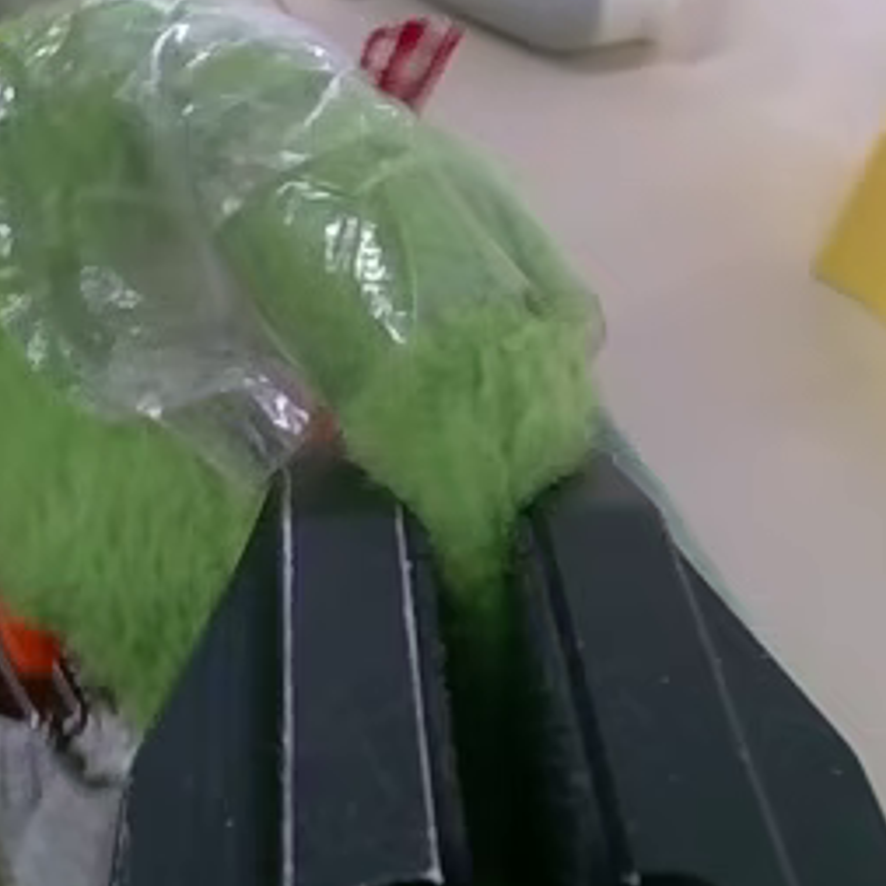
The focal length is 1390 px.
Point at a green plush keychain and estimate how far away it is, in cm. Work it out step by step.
Location: (169, 239)
Edges: (0, 596), (435, 135)
Apparent size = sqrt((435 - 0)**2 + (596 - 135)**2) = 634 px
Real size ~ 4.9 cm
Depth = focal length * real size / apparent size = 1390 * 4.9 / 634 = 10.7 cm
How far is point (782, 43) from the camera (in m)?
0.397
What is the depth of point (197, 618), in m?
0.099
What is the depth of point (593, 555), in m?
0.072
